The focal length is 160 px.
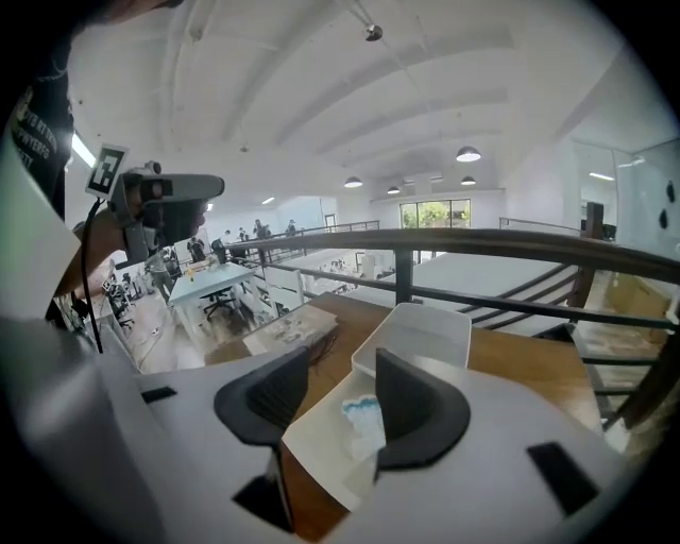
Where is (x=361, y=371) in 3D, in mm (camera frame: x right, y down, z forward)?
(39, 195, 277)

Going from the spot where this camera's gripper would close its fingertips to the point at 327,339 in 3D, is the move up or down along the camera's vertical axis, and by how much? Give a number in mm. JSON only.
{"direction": "down", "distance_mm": 164}

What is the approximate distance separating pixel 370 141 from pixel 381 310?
549.7 centimetres

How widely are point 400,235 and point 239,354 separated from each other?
68.4cm

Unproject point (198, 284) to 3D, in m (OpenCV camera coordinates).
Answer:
(-1.416, 0.141, 1.278)

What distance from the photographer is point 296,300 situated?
930 millimetres

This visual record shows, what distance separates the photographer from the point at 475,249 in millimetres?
397

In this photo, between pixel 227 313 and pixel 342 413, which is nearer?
pixel 342 413

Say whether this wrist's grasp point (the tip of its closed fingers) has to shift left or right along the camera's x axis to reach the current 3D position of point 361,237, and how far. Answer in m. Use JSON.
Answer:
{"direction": "right", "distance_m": 0.095}

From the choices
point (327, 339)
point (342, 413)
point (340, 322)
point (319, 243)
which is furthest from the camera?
point (319, 243)

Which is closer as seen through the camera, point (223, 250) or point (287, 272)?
point (287, 272)

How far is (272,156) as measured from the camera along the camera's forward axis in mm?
4443

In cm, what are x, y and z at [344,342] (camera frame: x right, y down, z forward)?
(1.1, 21.7, 45.5)

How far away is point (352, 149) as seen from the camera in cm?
453.2

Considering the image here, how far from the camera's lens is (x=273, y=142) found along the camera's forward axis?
3.74 meters

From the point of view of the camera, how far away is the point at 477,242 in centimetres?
38.8

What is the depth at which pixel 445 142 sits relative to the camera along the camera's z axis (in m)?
3.74

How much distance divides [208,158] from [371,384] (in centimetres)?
605.4

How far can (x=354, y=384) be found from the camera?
0.872 ft

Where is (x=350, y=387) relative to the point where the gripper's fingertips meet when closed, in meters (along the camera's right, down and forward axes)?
(0.023, 0.165, 0.154)

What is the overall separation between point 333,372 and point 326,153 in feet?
19.92

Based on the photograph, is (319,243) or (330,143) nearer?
(319,243)

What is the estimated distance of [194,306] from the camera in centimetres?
258.7

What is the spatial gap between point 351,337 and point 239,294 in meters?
2.94

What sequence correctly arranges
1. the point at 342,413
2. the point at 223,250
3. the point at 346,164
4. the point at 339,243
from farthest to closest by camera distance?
the point at 346,164 → the point at 223,250 → the point at 339,243 → the point at 342,413

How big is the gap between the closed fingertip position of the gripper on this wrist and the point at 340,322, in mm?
468

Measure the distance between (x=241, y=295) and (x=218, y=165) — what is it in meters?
4.42
